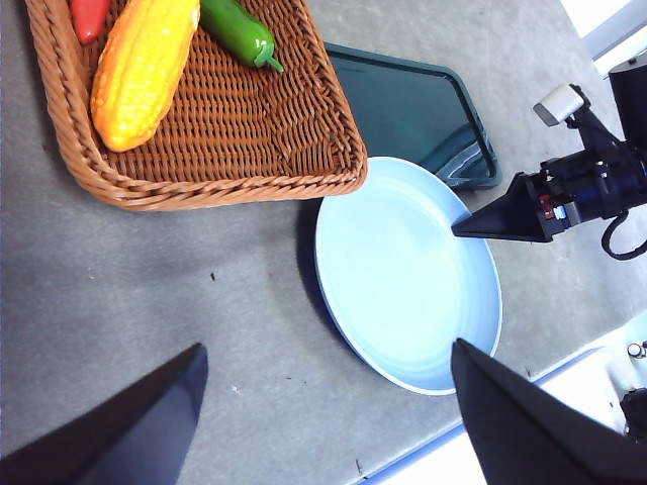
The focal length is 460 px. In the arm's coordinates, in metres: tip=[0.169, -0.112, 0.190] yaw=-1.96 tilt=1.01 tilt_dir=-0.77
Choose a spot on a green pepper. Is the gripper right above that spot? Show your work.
Green pepper: at (242, 32)
Going straight down, the gripper lands at: (169, 441)
Offset right in the picture ≈ -0.010 m (as if seen from straight overhead; perspective puts the point's pixel right of the landing spot)
Offset up in the picture ≈ 0.276 m
Picture right, in the arm's axes = (cos(yaw), sin(yaw)) = (cos(-1.96), sin(-1.96)) = (-0.379, -0.925)
Picture up, in the arm's axes = (-sin(yaw), cos(yaw)) = (0.925, -0.379)
Move = offset right * picture right + offset up * picture up = -0.010 * (-0.379, -0.925) + 0.276 * (0.925, -0.379) = (0.259, -0.095) m
New position = tip + move = (0.169, -0.112) + (0.259, -0.095) = (0.428, -0.207) m
Length of the move = sqrt(0.259^2 + (-0.095)^2) = 0.276 m
Lined up (within 0.02 m)? 0.276 >= 0.02, so no
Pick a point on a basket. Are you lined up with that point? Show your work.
Basket: at (262, 132)
Going straight down, the gripper lands at: (169, 441)
Offset right in the picture ≈ 0.026 m
Offset up in the picture ≈ 0.222 m
Picture right, in the arm's axes = (cos(yaw), sin(yaw)) = (cos(-1.96), sin(-1.96)) = (-0.379, -0.925)
Picture up, in the arm's axes = (-sin(yaw), cos(yaw)) = (0.925, -0.379)
Move = offset right * picture right + offset up * picture up = 0.026 * (-0.379, -0.925) + 0.222 * (0.925, -0.379) = (0.195, -0.108) m
New position = tip + move = (0.169, -0.112) + (0.195, -0.108) = (0.364, -0.220) m
Length of the move = sqrt(0.195^2 + (-0.108)^2) = 0.223 m
Lined up (within 0.02 m)? 0.223 >= 0.02, so no
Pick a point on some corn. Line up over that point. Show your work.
Corn: at (141, 66)
Going straight down, the gripper lands at: (169, 441)
Offset right in the picture ≈ -0.067 m
Offset up in the picture ≈ 0.191 m
Picture right, in the arm's axes = (cos(yaw), sin(yaw)) = (cos(-1.96), sin(-1.96)) = (-0.379, -0.925)
Picture up, in the arm's axes = (-sin(yaw), cos(yaw)) = (0.925, -0.379)
Move = offset right * picture right + offset up * picture up = -0.067 * (-0.379, -0.925) + 0.191 * (0.925, -0.379) = (0.202, -0.010) m
New position = tip + move = (0.169, -0.112) + (0.202, -0.010) = (0.371, -0.122) m
Length of the move = sqrt(0.202^2 + (-0.010)^2) = 0.202 m
Lined up to begin with (within 0.02 m)? 0.202 >= 0.02, so no
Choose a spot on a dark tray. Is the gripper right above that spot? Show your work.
Dark tray: at (404, 111)
Going straight down, the gripper lands at: (169, 441)
Offset right in the picture ≈ 0.184 m
Offset up in the picture ≈ 0.339 m
Picture right, in the arm's axes = (cos(yaw), sin(yaw)) = (cos(-1.96), sin(-1.96)) = (-0.379, -0.925)
Picture up, in the arm's axes = (-sin(yaw), cos(yaw)) = (0.925, -0.379)
Move = offset right * picture right + offset up * picture up = 0.184 * (-0.379, -0.925) + 0.339 * (0.925, -0.379) = (0.244, -0.299) m
New position = tip + move = (0.169, -0.112) + (0.244, -0.299) = (0.413, -0.411) m
Length of the move = sqrt(0.244^2 + (-0.299)^2) = 0.386 m
Lined up (within 0.02 m)? 0.386 >= 0.02, so no
